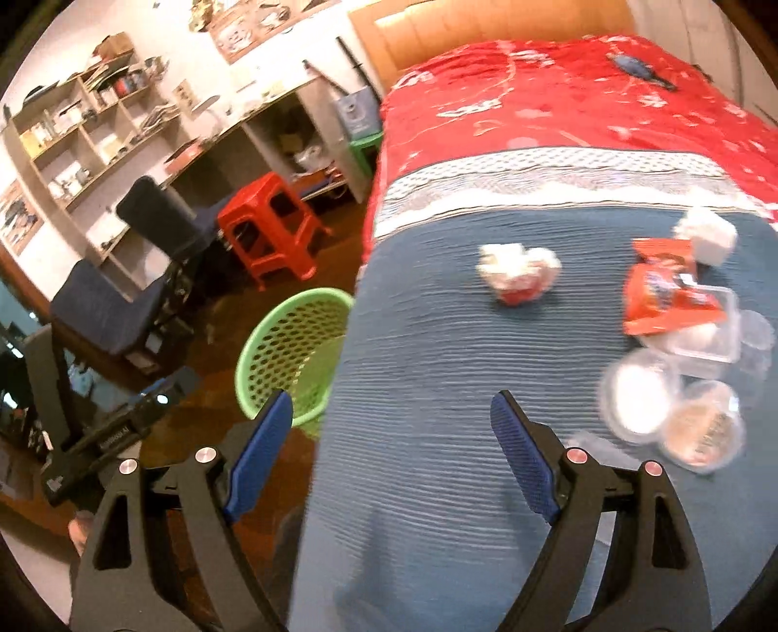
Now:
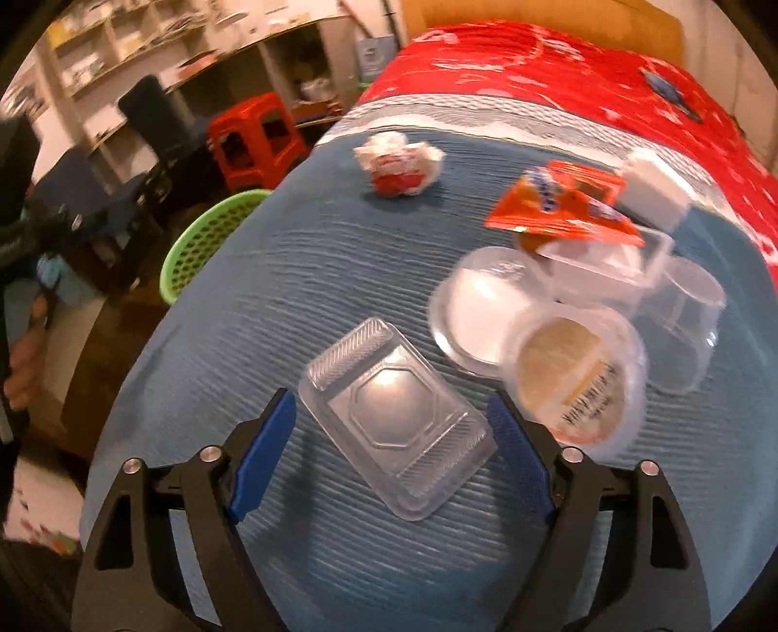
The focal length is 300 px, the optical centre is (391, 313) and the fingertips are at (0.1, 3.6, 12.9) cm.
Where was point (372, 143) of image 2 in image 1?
[493, 259]
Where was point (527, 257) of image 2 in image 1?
[660, 352]
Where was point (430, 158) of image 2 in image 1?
[550, 265]
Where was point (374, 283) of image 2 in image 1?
[551, 399]
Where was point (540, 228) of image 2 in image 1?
[664, 328]
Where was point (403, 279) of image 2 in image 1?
[571, 388]
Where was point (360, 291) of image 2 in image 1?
[545, 410]
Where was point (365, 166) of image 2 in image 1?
[497, 285]
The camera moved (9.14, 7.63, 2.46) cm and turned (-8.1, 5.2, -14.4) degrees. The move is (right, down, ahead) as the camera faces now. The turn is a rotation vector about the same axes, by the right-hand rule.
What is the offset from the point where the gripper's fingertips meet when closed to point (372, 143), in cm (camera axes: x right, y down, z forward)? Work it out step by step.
Same point in image 1: (493, 259)
Lens distortion: too large to triangulate
Depth ≈ 20.3 cm
Right of the camera ≈ -1.5 cm
Down from the camera ≈ -13.0 cm
Offset = (right, down, depth) − fingertips = (-1.5, -13.0, 20.3) − (0.1, 3.6, 12.9) = (-1.6, -16.6, 7.4) cm
If I closed now, would that point be between the fingertips? no
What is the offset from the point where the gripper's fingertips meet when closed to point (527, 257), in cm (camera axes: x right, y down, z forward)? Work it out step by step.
Same point in image 1: (660, 352)
Lens distortion: too large to triangulate
Depth ≈ 13.8 cm
Right of the camera ≈ 6.8 cm
Down from the camera ≈ -2.8 cm
Offset = (right, down, depth) − fingertips = (6.8, -2.8, 13.8) − (0.1, 3.6, 12.9) = (6.7, -6.4, 0.9) cm
If I closed now, would that point be between the fingertips? no
